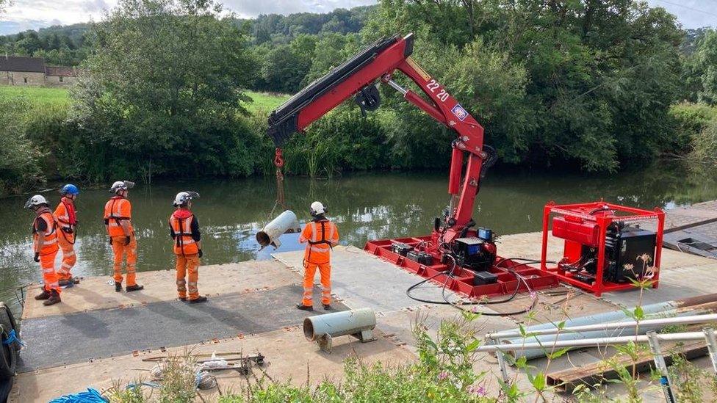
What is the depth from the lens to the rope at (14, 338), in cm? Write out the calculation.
Edges: (4, 341), (23, 342)
Real span parallel to the image plane: about 21.1 cm
Span in the image = sqrt((23 - 4)^2 + (342 - 341)^2) = 19 px
Focal length: about 540 px
Depth = focal length * real span / span in the image = 540 * 21.1 / 19 = 599.7 cm
